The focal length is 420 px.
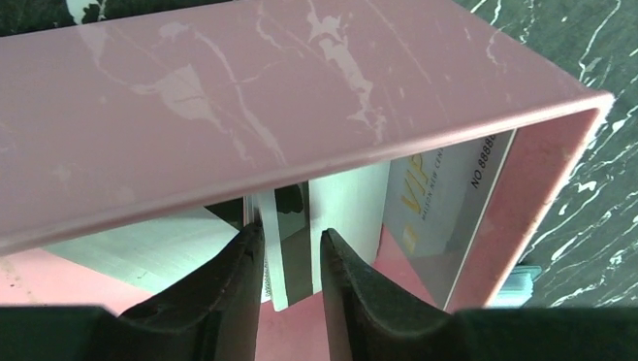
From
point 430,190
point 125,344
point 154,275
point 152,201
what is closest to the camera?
point 125,344

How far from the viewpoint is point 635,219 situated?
339mm

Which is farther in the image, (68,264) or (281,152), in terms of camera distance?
(68,264)

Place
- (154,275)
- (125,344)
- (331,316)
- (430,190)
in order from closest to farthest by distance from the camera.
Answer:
(125,344) → (331,316) → (430,190) → (154,275)

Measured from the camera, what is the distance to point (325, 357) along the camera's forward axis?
0.182 m

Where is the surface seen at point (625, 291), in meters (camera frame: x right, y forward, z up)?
(0.347, 0.486, -0.126)

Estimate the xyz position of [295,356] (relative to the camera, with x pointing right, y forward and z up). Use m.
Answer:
(-0.010, 0.182, -0.077)

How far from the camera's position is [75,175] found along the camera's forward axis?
6.8cm

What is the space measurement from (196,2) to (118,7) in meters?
0.019

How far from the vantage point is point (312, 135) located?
0.076 meters

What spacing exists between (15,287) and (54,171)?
10.9cm

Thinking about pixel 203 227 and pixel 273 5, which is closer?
pixel 273 5

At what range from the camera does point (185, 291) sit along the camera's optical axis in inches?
3.38

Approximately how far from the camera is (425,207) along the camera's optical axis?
0.492 feet

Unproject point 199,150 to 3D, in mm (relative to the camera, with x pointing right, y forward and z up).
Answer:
(-21, 73, 5)

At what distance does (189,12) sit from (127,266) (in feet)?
0.342

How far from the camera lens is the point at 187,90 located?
8.5 cm

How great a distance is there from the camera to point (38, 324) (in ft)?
0.104

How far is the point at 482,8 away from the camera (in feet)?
0.478

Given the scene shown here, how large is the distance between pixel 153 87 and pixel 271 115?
0.026 m

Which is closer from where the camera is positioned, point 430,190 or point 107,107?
point 107,107

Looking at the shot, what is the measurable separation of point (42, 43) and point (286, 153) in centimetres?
6.7

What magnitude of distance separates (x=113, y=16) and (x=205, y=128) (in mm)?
52
